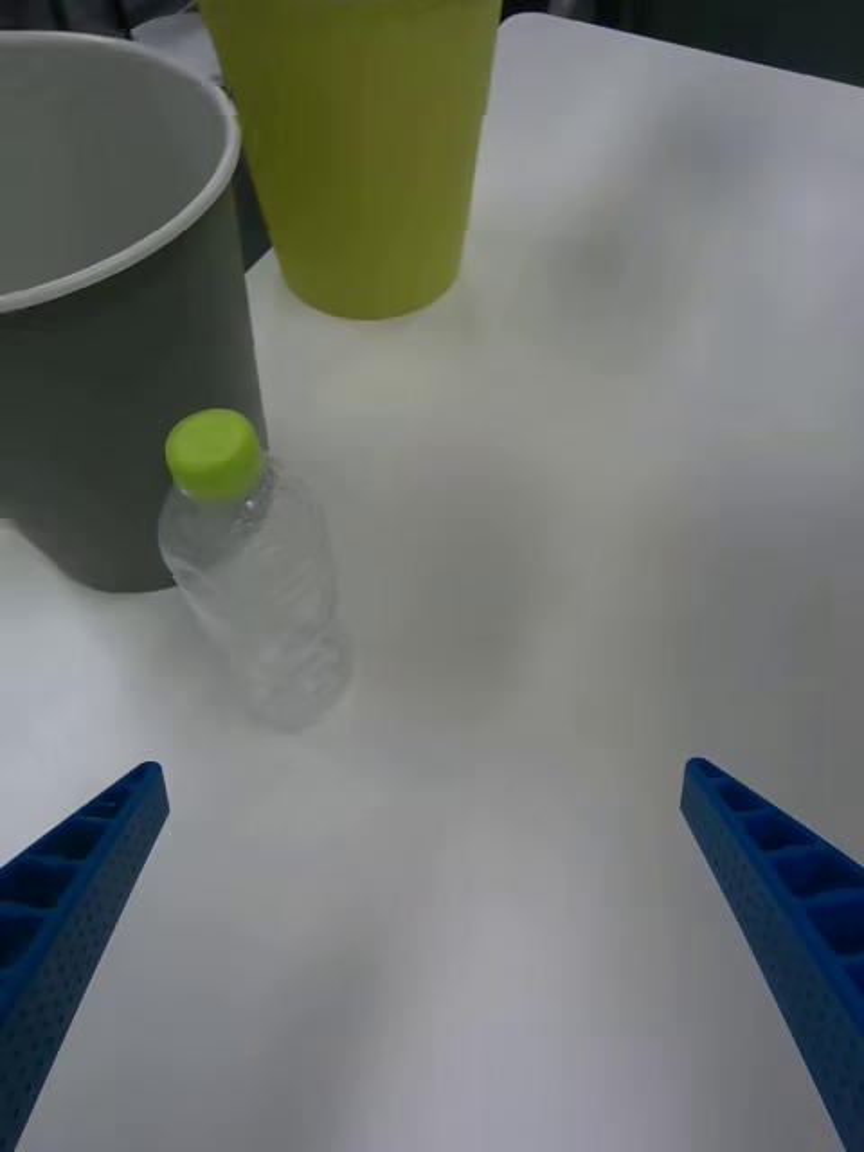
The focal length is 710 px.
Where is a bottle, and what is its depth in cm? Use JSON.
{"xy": [261, 585], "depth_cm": 27.4}
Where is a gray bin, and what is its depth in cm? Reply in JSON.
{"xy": [108, 362], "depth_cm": 28.3}
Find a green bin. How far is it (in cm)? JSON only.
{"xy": [360, 164], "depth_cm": 46.2}
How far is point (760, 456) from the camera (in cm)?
51.0
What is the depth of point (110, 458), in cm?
32.7
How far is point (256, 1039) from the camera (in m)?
0.32
